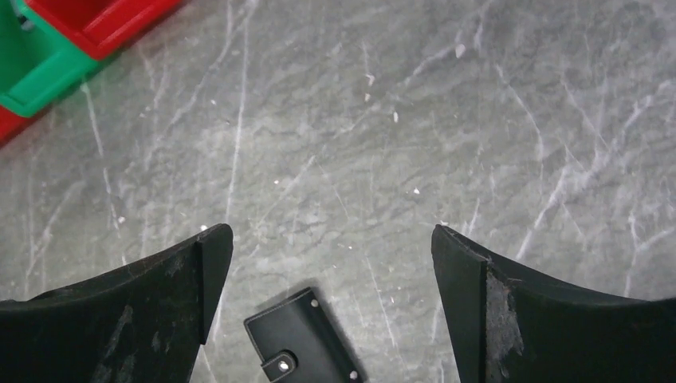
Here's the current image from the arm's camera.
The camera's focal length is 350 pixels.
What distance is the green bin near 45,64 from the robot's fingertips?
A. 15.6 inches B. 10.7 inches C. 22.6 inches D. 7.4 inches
A

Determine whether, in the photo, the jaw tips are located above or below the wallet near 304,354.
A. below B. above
B

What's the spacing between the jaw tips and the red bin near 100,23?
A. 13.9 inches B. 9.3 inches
A

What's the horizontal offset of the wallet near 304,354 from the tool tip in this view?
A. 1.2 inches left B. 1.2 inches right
A

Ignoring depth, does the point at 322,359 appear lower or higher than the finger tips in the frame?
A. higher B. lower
B

